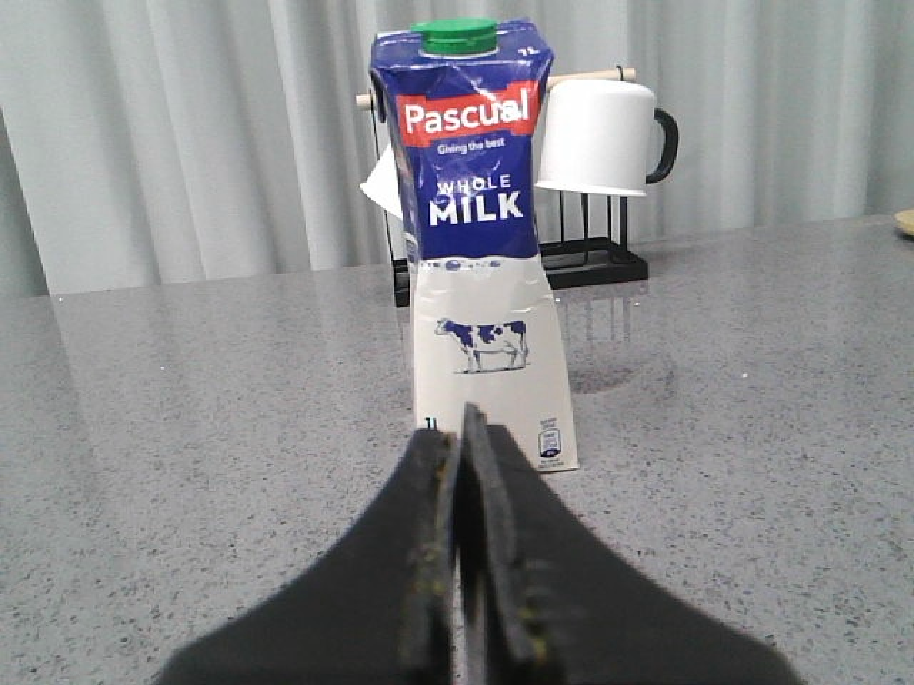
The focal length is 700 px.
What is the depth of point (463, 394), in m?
0.301
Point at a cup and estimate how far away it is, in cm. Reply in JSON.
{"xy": [597, 120], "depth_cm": 54.2}
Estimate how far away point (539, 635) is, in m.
0.057
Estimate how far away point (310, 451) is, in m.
0.367
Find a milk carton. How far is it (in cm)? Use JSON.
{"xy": [459, 82], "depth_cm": 26.8}
